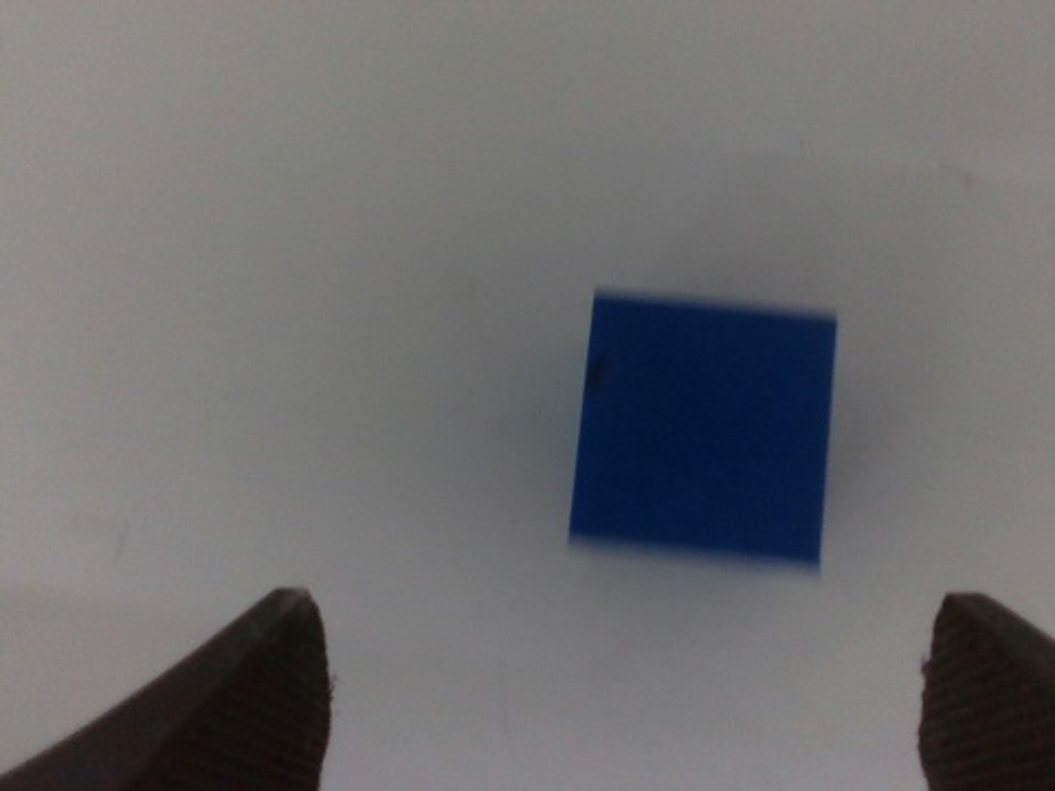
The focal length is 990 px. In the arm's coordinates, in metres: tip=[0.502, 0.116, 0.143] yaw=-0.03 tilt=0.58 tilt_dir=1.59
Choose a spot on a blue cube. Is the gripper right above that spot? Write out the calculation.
Blue cube: pixel (706, 398)
Where the gripper would land: (613, 649)
Gap right in the picture ≈ 0.020 m
Gap up in the picture ≈ 0.050 m
Picture right, in the arm's axes = (cos(yaw), sin(yaw)) = (cos(-0.03), sin(-0.03)) = (1.000, -0.030)
Picture up, in the arm's axes = (-sin(yaw), cos(yaw)) = (0.030, 1.000)
Move = gap right × picture right + gap up × picture up = 0.020 × (1.000, -0.030) + 0.050 × (0.030, 1.000) = (0.022, 0.049) m
New position = tip + move = (0.502, 0.116) + (0.022, 0.049) = (0.524, 0.165) m
Length of the move = √(0.022² + 0.049²) = 0.054 m
Lined up (within 0.02 m)? 0.054 ≥ 0.02, so no
